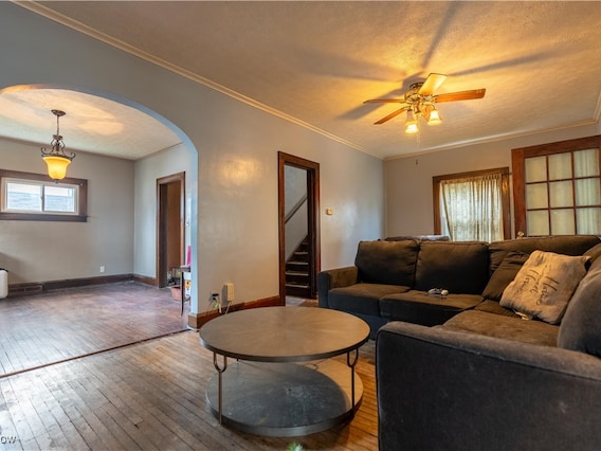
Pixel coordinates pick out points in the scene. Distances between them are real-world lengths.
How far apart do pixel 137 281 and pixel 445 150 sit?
687cm

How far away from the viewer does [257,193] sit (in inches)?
153

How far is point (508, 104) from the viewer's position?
405cm

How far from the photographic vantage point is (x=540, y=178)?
4586mm

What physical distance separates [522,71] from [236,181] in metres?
3.28

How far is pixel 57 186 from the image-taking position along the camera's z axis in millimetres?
5655

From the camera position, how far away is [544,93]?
12.4 ft

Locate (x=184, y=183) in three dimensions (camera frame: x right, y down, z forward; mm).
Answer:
(-2091, -752, 5466)

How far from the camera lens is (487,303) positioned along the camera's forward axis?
2.31 meters

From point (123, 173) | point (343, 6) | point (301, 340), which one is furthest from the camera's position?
point (123, 173)

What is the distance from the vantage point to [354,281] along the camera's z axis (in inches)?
134

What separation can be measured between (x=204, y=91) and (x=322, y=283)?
2.44 m

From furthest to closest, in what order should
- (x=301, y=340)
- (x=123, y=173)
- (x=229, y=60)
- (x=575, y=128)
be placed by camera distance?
(x=123, y=173), (x=575, y=128), (x=229, y=60), (x=301, y=340)

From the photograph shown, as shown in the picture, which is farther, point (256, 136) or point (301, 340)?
point (256, 136)

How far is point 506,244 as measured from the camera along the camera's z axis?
8.73ft

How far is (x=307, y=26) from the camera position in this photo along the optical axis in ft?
8.07

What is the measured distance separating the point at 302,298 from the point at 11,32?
4288mm

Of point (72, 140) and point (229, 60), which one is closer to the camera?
point (229, 60)

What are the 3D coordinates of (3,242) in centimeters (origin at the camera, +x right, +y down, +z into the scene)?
(-498, 29, 503)

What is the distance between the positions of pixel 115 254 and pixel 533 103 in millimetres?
7581

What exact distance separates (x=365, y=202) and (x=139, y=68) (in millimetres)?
4458

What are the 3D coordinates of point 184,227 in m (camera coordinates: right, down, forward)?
(-2.09, 0.03, 5.47)
